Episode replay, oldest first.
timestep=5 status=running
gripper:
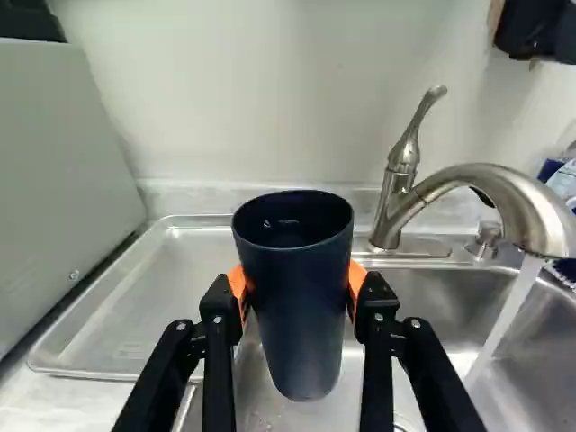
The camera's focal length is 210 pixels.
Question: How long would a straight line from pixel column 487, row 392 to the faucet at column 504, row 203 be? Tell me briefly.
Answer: Looks like 44.3cm.

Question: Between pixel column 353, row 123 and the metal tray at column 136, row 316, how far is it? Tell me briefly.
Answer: Straight line: 47.2cm.

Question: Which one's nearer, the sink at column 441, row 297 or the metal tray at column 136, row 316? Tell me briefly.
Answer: The metal tray is the nearer one.

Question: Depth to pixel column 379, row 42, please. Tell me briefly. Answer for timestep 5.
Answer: Looks like 34.0cm.

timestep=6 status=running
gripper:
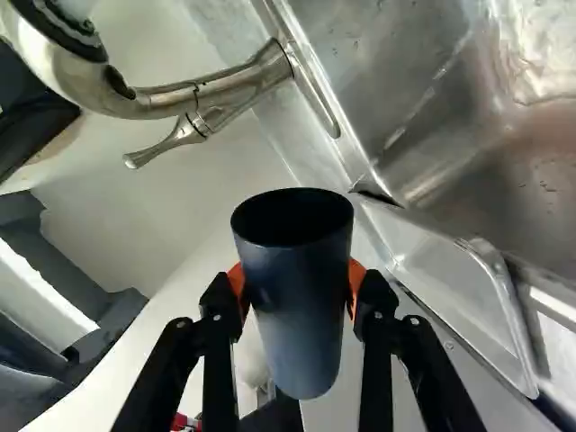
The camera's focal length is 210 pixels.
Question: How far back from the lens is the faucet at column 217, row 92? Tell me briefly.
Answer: Maybe 25.7cm.

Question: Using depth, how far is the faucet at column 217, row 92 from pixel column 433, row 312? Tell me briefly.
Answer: roughly 47.3cm

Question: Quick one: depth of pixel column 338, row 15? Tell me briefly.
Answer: Close to 25.0cm.

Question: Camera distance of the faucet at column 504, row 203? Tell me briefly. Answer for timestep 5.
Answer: 18.1cm, roughly.

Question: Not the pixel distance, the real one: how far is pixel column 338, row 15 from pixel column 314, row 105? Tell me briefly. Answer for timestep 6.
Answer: That's roughly 10.2cm.

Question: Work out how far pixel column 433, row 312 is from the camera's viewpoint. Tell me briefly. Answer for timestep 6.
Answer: Depth: 37.6cm.

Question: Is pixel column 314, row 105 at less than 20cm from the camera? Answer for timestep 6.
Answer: no

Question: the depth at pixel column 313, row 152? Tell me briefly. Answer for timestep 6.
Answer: Somewhere near 41.9cm.

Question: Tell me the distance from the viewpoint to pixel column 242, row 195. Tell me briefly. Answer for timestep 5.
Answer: Its depth is about 45.8cm.

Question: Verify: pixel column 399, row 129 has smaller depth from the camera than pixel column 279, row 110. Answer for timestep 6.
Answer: yes

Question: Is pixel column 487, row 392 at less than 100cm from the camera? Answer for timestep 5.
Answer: yes

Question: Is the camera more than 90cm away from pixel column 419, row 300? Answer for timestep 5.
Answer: no

